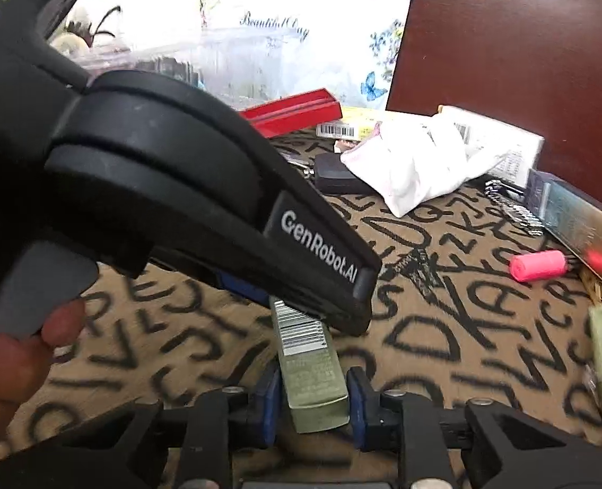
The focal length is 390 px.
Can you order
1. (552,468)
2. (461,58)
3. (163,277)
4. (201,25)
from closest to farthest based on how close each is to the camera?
(552,468) < (163,277) < (461,58) < (201,25)

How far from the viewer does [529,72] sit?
298 millimetres

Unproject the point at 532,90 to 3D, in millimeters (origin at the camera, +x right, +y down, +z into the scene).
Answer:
(211, -149, 301)

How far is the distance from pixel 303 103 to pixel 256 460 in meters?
0.40

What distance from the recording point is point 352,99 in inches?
18.24

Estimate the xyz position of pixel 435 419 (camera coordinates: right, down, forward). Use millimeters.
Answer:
(30, 39, 78)

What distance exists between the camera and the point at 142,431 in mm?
70

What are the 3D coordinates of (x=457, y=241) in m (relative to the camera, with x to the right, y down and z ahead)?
(0.108, -0.004, 0.259)

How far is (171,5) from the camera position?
723 mm

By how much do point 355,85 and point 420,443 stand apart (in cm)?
45.2

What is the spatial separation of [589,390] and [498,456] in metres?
0.15

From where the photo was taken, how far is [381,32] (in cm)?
39.8

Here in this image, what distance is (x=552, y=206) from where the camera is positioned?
25.6cm

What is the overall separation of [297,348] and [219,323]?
80 mm

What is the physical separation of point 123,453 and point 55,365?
0.13 m

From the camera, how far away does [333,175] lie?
317mm

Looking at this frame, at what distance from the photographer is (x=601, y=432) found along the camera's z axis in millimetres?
129

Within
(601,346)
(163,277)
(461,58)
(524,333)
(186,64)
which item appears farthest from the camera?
(186,64)

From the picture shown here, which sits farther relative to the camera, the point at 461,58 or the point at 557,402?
the point at 461,58

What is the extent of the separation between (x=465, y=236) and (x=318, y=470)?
0.20 m

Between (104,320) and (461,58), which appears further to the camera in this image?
(461,58)

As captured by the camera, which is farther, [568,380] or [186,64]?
[186,64]

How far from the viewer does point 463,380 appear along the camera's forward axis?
16.3 cm
